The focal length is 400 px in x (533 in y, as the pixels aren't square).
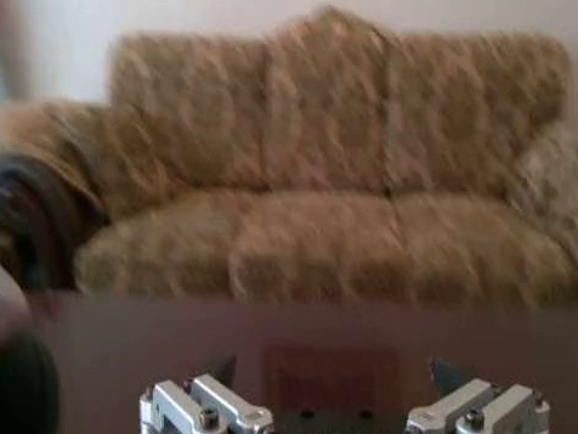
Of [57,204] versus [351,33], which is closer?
[57,204]

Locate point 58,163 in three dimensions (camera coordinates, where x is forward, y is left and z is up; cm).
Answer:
(139.6, 79.2, 13.7)

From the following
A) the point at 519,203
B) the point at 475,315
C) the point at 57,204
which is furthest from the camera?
the point at 519,203

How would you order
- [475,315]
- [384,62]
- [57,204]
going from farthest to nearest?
1. [384,62]
2. [57,204]
3. [475,315]

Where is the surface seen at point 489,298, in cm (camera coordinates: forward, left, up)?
(114.9, -60.3, -18.3)

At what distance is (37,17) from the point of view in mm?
2168

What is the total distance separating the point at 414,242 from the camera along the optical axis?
1.276m

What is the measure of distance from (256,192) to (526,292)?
1114 mm

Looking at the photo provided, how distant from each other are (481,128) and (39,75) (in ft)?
7.474

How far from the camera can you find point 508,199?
163.7 centimetres

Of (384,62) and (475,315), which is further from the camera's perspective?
(384,62)

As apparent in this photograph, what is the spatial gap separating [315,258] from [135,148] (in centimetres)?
83.0

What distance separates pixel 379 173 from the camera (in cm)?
173.9

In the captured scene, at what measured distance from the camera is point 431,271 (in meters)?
1.182

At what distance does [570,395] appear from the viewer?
61.0cm

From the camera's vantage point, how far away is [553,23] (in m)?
1.852

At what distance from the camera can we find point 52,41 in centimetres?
218.4

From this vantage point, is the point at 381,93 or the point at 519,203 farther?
the point at 381,93

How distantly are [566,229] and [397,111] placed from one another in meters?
0.745

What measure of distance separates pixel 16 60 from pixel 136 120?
1039 millimetres

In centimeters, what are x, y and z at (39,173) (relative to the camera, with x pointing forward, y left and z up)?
(135.7, 83.4, 10.9)

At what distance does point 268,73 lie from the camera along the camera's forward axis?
71.00 inches

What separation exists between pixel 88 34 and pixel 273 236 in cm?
152.3
